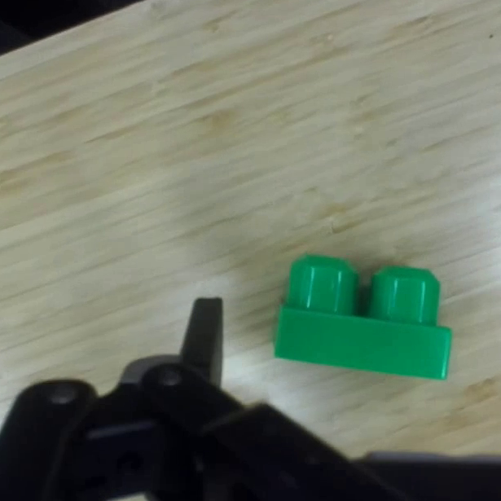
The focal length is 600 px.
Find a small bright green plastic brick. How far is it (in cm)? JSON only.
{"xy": [384, 340], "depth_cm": 22.9}
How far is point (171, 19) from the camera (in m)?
0.241
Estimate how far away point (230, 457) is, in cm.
8.8
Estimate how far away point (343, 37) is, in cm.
24.4
